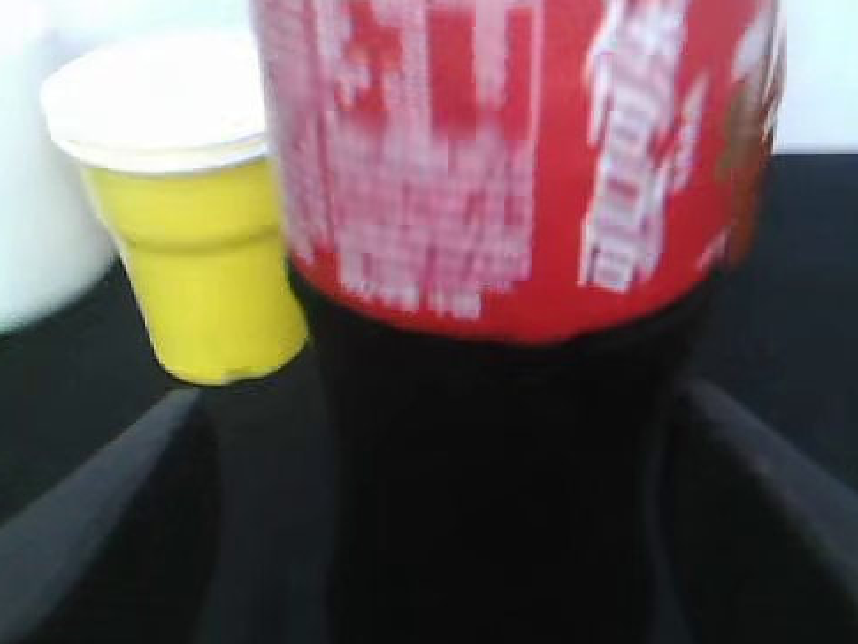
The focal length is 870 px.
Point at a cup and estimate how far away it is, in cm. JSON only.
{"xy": [158, 115], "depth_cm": 19.9}
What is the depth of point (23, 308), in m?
0.26
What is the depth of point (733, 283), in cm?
27.1
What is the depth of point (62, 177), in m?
0.26
